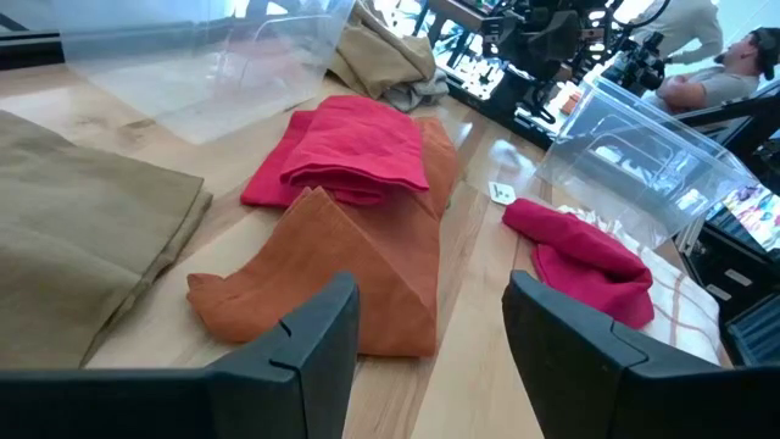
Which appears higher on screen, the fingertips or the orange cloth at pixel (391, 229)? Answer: The orange cloth at pixel (391, 229) is higher in the image.
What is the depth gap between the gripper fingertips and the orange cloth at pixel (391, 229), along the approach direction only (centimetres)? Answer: 19.4 cm.
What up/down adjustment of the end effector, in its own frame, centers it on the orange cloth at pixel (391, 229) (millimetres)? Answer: It's 55 mm down.
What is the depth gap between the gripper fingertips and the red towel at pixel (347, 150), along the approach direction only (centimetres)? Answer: 23.1 cm.
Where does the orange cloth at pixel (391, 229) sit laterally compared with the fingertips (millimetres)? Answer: My estimate is 12 mm left.
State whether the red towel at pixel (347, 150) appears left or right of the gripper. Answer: The answer is left.
